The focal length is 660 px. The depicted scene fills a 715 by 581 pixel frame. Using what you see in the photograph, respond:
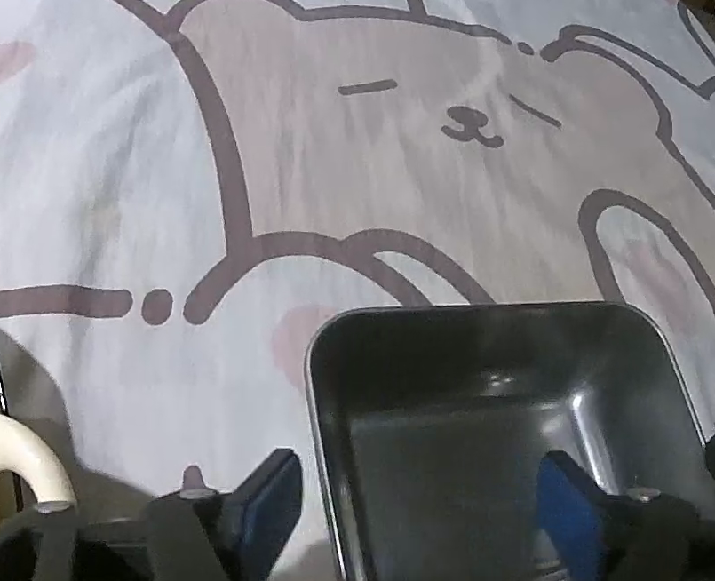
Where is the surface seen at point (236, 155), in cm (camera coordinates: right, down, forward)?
(-5.5, -6.0, 29.1)

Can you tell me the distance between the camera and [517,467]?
0.24 meters

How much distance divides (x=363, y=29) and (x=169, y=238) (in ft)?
0.61

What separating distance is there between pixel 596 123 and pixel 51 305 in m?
0.32

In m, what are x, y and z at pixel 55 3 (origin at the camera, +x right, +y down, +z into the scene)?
(-0.170, -0.158, 0.316)

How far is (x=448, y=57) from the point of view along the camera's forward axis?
14.72 inches

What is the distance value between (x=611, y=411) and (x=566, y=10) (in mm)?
347

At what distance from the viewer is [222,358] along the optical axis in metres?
0.24

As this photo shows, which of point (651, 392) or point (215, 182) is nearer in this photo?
point (651, 392)

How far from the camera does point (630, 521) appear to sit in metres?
0.09

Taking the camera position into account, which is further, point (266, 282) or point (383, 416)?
point (266, 282)

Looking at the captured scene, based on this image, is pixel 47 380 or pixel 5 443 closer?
pixel 5 443

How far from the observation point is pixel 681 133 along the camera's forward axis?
40.8cm

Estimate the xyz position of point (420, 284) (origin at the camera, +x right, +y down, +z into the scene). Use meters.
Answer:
(0.027, -0.002, 0.280)

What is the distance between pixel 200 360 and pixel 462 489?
10.6 centimetres

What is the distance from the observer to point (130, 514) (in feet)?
0.66

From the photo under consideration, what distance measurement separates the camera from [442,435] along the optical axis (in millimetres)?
240

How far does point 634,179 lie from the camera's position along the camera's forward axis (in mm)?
362

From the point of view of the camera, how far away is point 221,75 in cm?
31.6

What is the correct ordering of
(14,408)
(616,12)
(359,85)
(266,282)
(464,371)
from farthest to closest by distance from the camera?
(616,12), (359,85), (266,282), (464,371), (14,408)

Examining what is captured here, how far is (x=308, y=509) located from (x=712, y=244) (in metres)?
0.28

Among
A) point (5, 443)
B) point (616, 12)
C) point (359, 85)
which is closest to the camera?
point (5, 443)

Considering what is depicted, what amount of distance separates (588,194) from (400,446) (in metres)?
0.19
